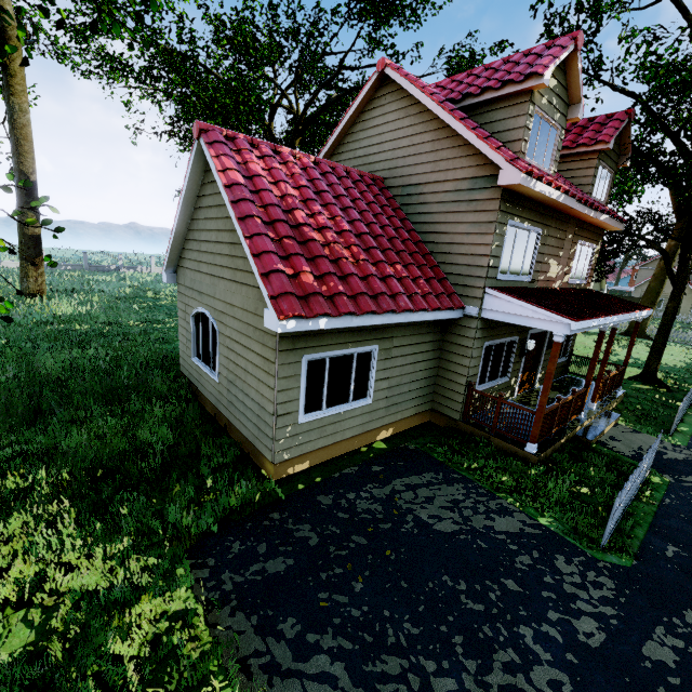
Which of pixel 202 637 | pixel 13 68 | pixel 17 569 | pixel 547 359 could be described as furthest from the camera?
pixel 13 68

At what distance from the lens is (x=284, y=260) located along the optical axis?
6121mm

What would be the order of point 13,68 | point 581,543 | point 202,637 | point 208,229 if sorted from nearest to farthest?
point 202,637, point 581,543, point 208,229, point 13,68

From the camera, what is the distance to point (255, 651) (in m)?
3.85

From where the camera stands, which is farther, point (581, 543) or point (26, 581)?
point (581, 543)

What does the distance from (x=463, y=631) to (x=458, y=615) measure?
196mm

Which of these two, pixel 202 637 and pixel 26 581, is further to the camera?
pixel 26 581

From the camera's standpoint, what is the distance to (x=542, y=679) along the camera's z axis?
391 cm

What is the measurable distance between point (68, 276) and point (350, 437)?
3358 centimetres

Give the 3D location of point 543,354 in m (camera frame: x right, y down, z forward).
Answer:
(6.78, 0.28, 11.89)

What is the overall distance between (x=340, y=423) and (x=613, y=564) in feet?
17.0

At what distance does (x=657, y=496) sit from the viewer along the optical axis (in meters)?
7.49

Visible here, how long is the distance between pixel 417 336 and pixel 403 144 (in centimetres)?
548

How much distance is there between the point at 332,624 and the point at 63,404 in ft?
26.0

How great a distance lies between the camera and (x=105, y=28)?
4.25 meters

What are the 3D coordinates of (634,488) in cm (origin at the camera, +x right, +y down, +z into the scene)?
(580, 286, 696)

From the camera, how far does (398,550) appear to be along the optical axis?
17.6 ft

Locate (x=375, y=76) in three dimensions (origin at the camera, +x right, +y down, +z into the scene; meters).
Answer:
(0.84, -7.63, 9.78)

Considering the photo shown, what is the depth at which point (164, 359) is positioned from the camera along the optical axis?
42.0 ft

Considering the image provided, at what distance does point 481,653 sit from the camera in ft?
13.4

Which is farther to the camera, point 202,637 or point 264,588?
point 264,588

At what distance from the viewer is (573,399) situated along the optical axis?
9102mm

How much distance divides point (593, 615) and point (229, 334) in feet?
25.1
